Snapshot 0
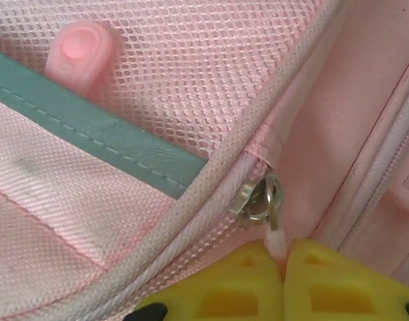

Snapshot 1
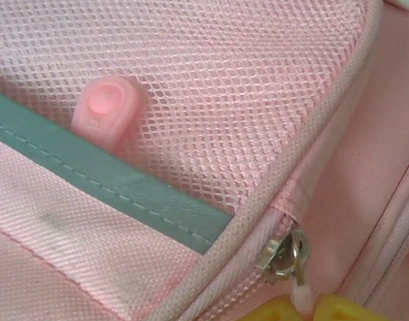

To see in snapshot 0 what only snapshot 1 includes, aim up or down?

Up.

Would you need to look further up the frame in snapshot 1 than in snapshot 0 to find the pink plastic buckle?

No.

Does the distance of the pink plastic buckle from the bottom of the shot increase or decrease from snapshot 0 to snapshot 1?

Decrease.

